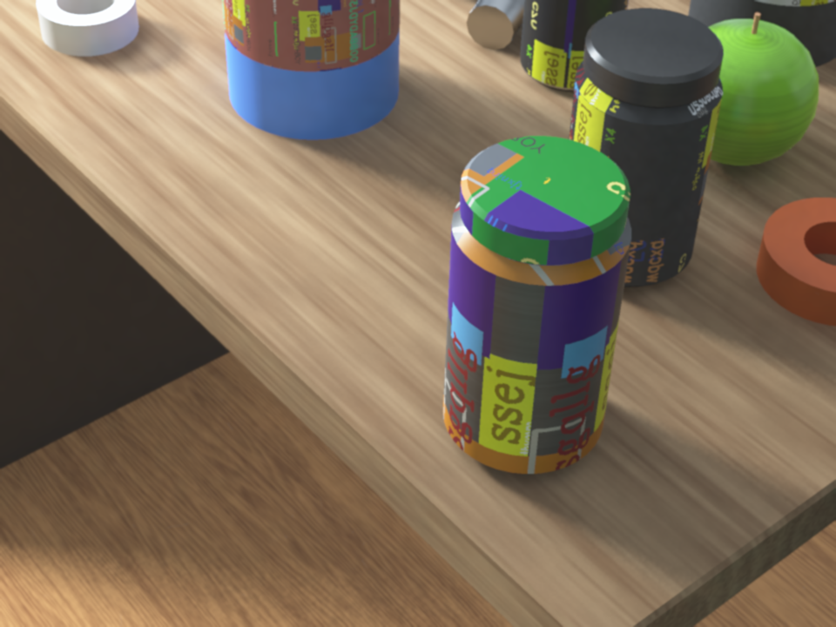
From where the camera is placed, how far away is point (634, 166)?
2.033 ft

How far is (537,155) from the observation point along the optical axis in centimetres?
53.6

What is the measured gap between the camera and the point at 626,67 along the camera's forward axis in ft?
1.97

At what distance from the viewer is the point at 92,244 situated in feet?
5.42

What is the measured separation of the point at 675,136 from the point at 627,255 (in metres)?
0.10

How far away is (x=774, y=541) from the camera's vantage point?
0.58 m

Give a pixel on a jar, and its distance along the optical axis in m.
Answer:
[652,125], 0.605 m

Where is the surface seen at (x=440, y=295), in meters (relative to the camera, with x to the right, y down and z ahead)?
(0.010, -0.008, 0.664)

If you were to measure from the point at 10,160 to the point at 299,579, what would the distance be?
0.54 meters

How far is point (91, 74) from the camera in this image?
78.8 cm

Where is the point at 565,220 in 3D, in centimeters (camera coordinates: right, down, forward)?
(5.0, -3.1, 50.9)

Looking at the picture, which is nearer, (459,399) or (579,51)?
(459,399)

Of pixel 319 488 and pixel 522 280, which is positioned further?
pixel 319 488

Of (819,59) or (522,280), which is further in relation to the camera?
(819,59)

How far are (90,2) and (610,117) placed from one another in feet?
1.15

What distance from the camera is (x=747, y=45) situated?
0.70 meters

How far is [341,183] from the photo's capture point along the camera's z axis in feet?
2.37

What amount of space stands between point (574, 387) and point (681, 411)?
0.08 metres
